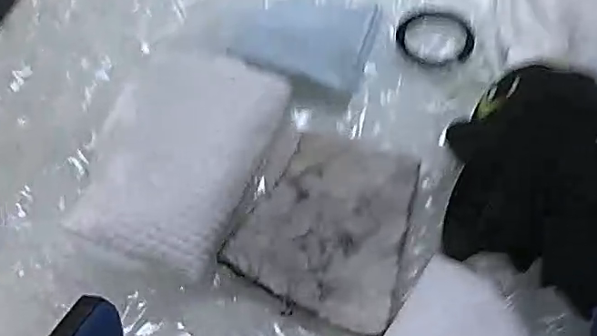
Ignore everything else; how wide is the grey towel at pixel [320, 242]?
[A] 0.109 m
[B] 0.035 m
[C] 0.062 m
C

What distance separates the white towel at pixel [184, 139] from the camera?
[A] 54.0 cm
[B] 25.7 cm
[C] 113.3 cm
B

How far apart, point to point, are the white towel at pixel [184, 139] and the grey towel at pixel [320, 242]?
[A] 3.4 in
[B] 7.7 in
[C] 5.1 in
A

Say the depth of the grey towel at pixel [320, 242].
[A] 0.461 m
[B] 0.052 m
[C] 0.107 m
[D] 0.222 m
D

